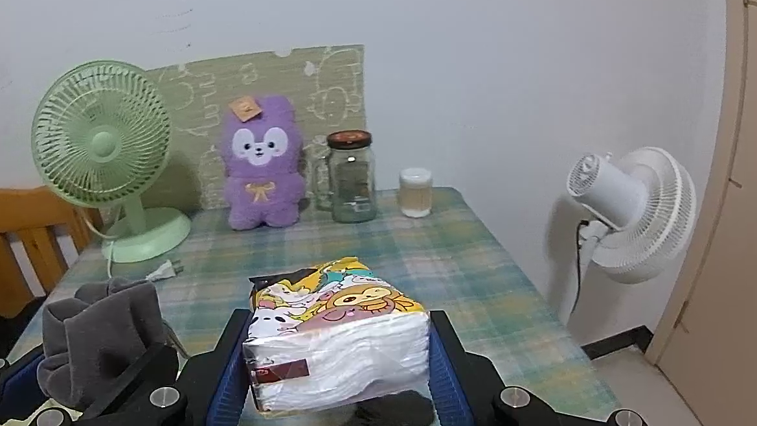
Should the camera pan left to bring the white floor fan at x=632, y=214 to the centre of the shot? Format: JSON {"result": "no"}
Which way in the image would the green desk fan at x=109, y=162 need to slide to cover the purple plush toy at x=261, y=168, right or left? Format: JSON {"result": "right"}
When shrinking the frame from the left edge only, which survives the crop longest, the cartoon-printed tissue pack at x=335, y=337 or the green desk fan at x=109, y=162? Format: JSON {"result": "the cartoon-printed tissue pack"}
With fake shallow focus locked on the nearest part of the scene, which of the cartoon-printed tissue pack at x=335, y=337 or the purple plush toy at x=261, y=168 would look crisper? Format: JSON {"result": "the cartoon-printed tissue pack"}
In top-left-origin pixel coordinates, is the y of the cartoon-printed tissue pack at x=335, y=337 minus the y of the green desk fan at x=109, y=162 negative or positive? Format: JSON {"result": "positive"}
Suppose a tracker confused the two and placed the cartoon-printed tissue pack at x=335, y=337 at the white floor fan at x=632, y=214's location. In the image, is its error toward the right or left? Format: JSON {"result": "right"}
